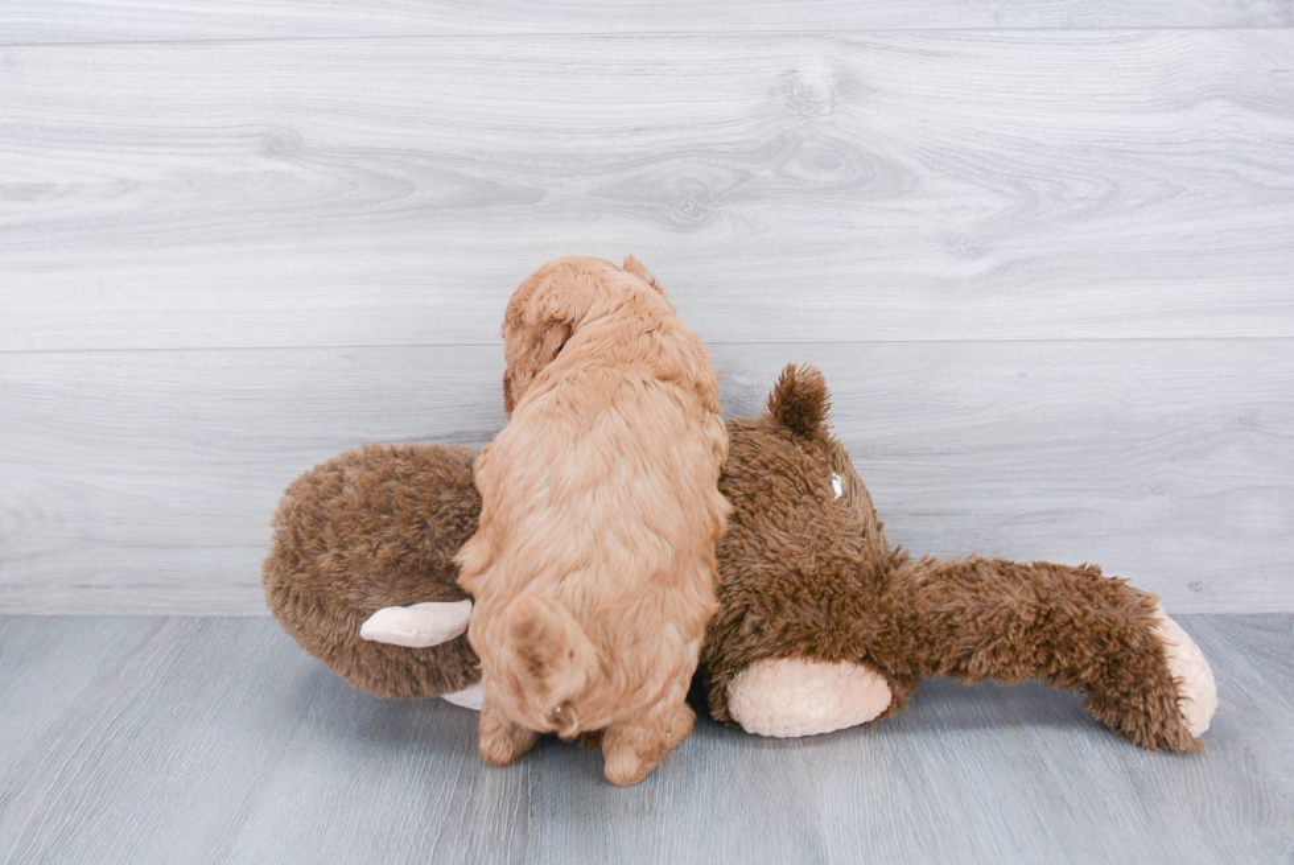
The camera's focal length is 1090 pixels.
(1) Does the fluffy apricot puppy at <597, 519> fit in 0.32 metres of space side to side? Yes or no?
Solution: Yes.
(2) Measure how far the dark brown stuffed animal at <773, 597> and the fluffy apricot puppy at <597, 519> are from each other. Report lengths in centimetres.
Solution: Approximately 14.9 centimetres.
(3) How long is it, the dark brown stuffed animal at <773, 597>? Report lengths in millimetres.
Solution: Approximately 584 millimetres.
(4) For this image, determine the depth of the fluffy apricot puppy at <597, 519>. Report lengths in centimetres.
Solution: Approximately 59.5 centimetres.
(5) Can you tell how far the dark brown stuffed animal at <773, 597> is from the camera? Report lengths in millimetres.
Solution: Approximately 683 millimetres.
